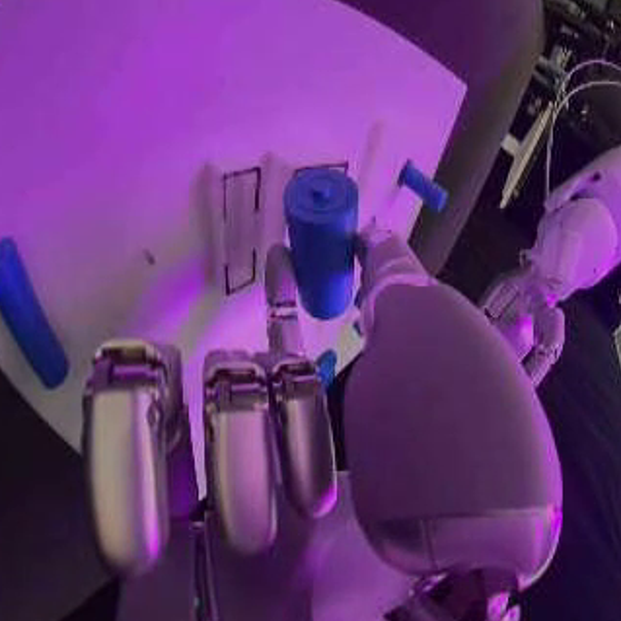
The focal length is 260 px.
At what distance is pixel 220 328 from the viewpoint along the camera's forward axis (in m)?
0.162

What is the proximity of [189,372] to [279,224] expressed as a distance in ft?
0.314

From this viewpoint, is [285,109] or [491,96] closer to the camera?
[285,109]

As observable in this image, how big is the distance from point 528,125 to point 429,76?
155.3 cm

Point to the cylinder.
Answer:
[322,238]

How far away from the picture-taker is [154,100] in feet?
0.238

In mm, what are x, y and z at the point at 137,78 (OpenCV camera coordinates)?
(-59, -62, 64)

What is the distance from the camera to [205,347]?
161 mm

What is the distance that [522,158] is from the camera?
1.055m

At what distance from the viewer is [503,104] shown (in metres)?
0.331

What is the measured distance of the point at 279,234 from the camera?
13.9cm

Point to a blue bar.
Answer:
(26, 308)

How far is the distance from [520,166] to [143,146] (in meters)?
1.706

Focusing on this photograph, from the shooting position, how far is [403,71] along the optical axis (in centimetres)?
14.4

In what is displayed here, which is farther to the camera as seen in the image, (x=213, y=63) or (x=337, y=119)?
(x=337, y=119)

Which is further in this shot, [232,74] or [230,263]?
[230,263]

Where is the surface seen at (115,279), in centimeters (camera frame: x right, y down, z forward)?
(-8.4, -1.1, 9.6)

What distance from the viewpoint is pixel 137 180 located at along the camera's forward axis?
3.28 inches

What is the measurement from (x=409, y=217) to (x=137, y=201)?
279 millimetres
